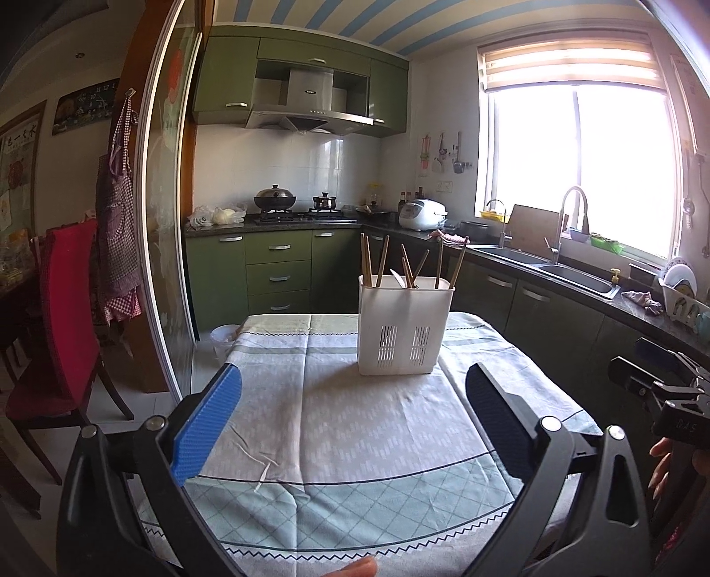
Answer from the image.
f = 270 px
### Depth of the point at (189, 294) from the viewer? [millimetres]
Approximately 1609 mm.

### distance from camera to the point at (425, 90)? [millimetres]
The depth is 1816 mm.

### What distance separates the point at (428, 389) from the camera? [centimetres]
40.0 cm from the camera.

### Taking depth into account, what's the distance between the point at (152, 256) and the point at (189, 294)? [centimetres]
About 91.3 cm apart.

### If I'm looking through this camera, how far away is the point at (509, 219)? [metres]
The point at (509, 219) sits about 1.439 m away.

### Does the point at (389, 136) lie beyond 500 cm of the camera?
no

